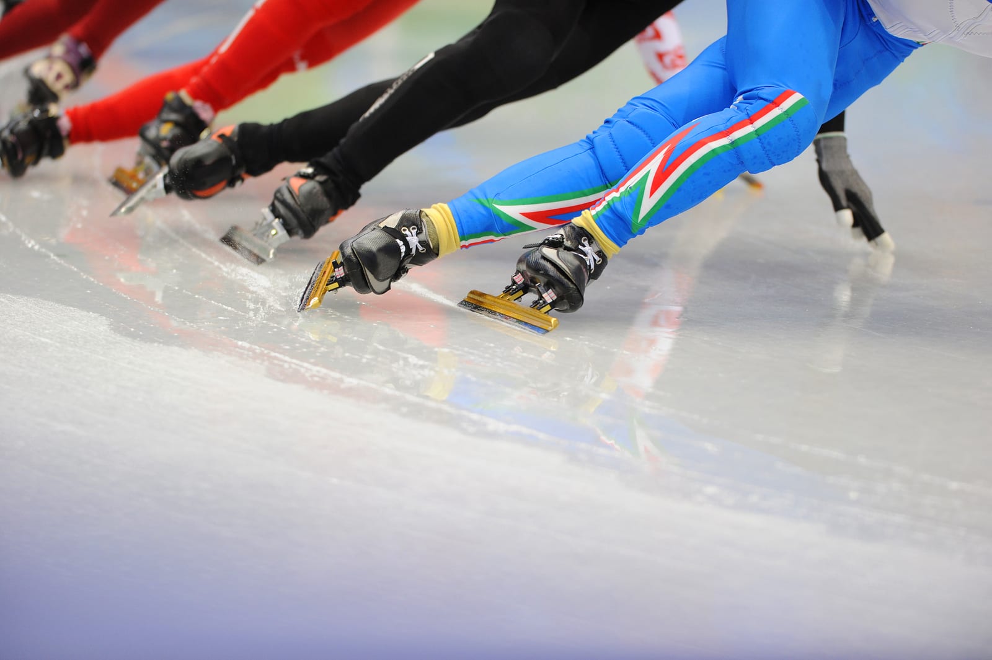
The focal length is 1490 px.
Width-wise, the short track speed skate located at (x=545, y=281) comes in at 0.1 m.
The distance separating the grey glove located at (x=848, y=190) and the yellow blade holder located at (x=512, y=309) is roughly 0.9 m.
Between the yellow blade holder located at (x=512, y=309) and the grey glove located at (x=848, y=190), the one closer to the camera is the yellow blade holder.
